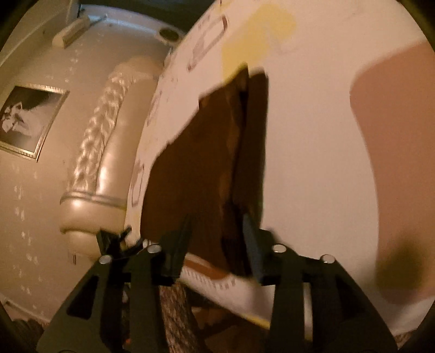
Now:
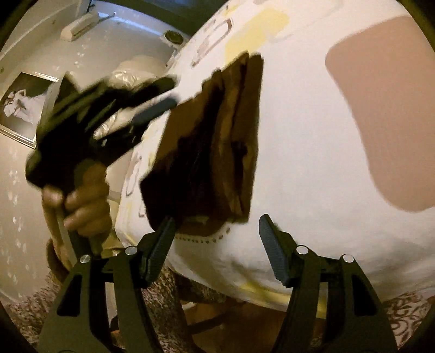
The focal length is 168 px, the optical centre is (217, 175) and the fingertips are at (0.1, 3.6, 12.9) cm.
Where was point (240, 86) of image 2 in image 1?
[242, 124]
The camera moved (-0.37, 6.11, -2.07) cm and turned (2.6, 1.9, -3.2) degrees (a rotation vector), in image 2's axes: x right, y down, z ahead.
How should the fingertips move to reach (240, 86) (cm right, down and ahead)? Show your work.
Match in image 1: (242, 124)
Lens distortion: too large to triangulate
Depth: about 18.7 cm
Right of the camera: about 2.9 cm
Down from the camera: about -11.1 cm
From the fingertips = (right, down, depth) - fingertips = (2.9, -11.1, 18.7) - (0.1, 3.6, 12.9) = (2.8, -14.7, 5.8) cm
Would the fingertips close on that exact spot? no
